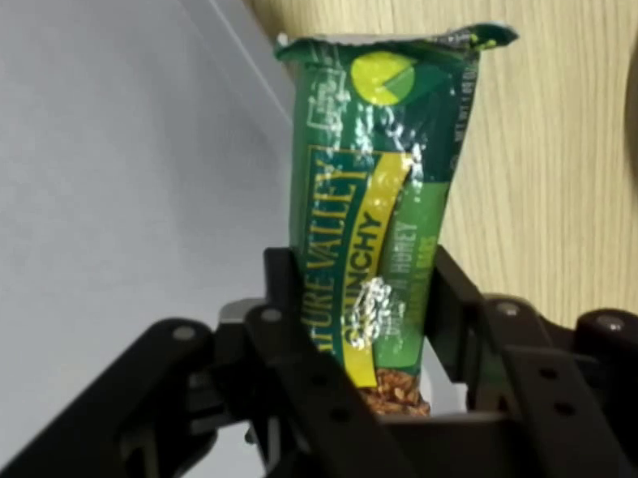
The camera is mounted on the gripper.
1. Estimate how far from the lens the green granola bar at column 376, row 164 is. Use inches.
5.4 in.
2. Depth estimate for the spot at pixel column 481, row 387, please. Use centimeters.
12.4 cm.
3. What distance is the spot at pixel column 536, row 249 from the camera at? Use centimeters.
28.7 cm.
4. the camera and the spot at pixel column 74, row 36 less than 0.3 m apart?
Yes.
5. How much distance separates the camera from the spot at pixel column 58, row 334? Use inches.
10.3 in.
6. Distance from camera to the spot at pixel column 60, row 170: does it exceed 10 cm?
Yes.
